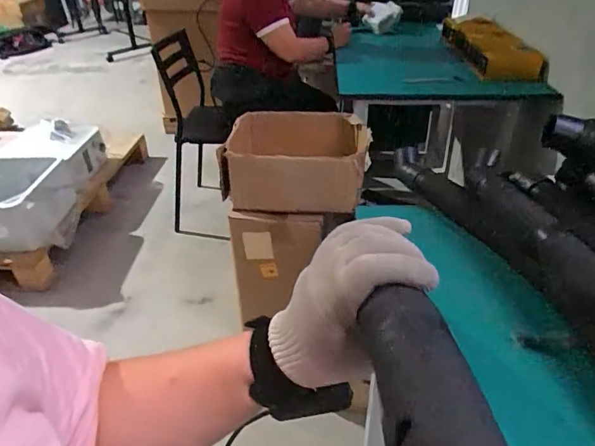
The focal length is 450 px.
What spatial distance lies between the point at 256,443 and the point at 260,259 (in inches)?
20.26

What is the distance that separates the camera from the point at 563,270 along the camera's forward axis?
0.547 metres

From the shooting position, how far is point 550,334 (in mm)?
525

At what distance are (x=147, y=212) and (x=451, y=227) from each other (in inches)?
71.72

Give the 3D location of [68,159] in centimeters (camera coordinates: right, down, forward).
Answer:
(-102.8, -28.2, 202.2)

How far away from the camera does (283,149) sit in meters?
1.416

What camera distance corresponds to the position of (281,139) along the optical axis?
4.673 ft

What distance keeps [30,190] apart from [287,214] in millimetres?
1175

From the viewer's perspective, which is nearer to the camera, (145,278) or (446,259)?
(446,259)

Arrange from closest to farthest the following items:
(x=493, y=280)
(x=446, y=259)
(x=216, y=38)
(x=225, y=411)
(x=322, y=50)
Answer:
1. (x=225, y=411)
2. (x=493, y=280)
3. (x=446, y=259)
4. (x=322, y=50)
5. (x=216, y=38)

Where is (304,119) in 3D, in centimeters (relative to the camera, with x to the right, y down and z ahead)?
(2.0, -31.4, 136.8)

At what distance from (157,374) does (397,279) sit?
0.220m

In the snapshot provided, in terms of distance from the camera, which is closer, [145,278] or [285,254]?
[285,254]

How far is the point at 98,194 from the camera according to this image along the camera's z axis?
88.52 inches

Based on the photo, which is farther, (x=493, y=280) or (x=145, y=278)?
(x=145, y=278)

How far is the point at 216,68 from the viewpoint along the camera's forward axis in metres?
1.906

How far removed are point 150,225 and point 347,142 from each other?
1.174m

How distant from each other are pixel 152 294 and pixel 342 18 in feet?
4.576

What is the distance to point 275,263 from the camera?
1298 mm

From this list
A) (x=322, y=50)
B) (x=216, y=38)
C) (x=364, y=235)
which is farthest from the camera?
(x=216, y=38)

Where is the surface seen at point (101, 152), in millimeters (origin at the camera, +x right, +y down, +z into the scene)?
(-1020, -367, 2350)

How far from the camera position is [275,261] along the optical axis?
129.9 centimetres

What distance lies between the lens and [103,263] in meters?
1.981
